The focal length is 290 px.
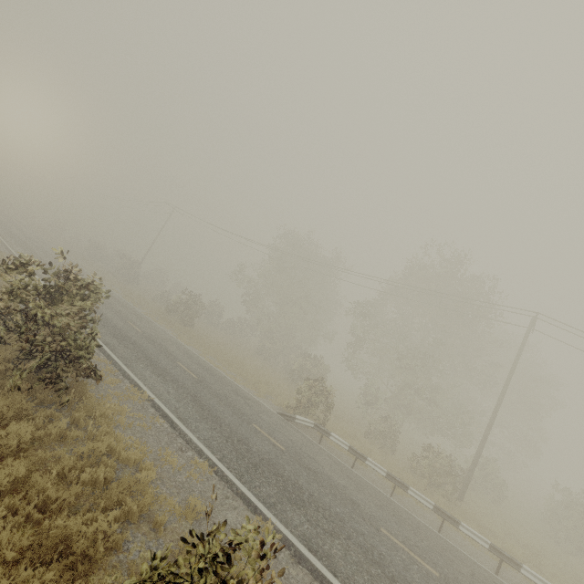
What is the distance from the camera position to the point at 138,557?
5070 mm

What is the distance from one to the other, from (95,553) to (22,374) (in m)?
4.34

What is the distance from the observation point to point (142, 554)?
5.16 metres

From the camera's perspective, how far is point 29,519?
4.91 metres

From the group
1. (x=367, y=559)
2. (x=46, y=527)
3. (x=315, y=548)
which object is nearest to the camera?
(x=46, y=527)

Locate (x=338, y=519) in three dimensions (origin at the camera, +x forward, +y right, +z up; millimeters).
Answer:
(8703, 1401, -6786)

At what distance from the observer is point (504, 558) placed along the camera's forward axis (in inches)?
419

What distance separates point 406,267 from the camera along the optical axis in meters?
26.8

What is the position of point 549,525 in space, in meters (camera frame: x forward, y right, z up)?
(19.31, 17.05, -15.42)

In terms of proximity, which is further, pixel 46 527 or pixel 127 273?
pixel 127 273

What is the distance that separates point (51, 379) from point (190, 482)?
4.71 m

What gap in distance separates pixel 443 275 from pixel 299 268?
1532 centimetres

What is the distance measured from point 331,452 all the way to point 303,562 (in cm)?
865

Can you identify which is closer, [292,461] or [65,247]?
[292,461]

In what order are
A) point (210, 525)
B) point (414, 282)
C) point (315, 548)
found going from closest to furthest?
point (210, 525) → point (315, 548) → point (414, 282)

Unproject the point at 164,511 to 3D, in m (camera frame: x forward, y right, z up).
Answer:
(6.23, -2.72, -4.68)

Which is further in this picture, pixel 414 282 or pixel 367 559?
pixel 414 282

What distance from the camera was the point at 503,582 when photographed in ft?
33.2

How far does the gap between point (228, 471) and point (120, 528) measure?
3469mm

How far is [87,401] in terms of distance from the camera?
8.02 meters

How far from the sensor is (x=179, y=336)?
23.5 metres

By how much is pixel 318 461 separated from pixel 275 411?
200 inches
